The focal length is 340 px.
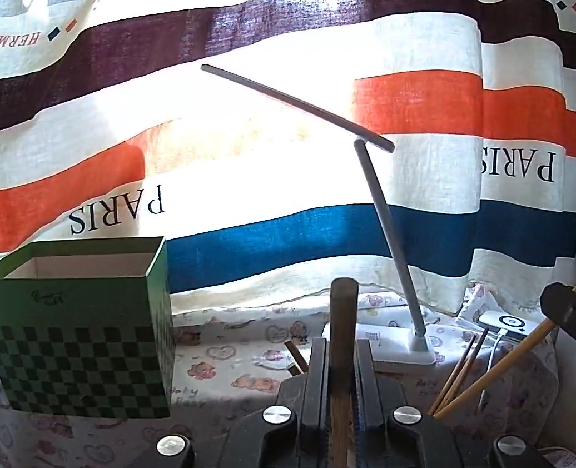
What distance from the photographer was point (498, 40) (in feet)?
1.024

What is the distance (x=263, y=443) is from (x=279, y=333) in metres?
0.349

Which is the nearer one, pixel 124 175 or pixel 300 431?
pixel 300 431

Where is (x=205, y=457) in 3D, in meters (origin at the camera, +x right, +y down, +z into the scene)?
(-0.020, 0.049, 0.063)

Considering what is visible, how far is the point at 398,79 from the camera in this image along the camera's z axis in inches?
11.85

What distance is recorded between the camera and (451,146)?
0.287m

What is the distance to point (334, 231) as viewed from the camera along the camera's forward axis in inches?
15.84

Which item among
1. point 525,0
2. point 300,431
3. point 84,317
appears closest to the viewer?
point 300,431

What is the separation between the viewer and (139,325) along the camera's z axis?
23.4cm

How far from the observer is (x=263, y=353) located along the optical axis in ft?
1.218

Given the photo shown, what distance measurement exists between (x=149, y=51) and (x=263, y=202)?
20.8 centimetres

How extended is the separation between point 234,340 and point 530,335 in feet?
1.067

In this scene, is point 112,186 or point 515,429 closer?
point 112,186

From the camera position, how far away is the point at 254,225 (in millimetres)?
384

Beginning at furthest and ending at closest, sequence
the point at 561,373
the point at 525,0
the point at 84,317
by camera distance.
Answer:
1. the point at 561,373
2. the point at 525,0
3. the point at 84,317

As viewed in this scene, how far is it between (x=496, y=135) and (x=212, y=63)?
0.346m

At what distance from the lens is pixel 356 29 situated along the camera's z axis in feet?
1.040

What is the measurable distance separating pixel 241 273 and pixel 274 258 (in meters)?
0.044

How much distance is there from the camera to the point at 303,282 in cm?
41.1

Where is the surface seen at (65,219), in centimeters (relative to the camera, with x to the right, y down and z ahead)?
(-25.8, -2.2, 33.4)

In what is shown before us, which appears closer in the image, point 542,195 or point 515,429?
point 542,195

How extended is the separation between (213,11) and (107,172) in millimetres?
214

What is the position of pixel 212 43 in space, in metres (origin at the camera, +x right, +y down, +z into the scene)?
(-0.095, -0.222, 0.349)
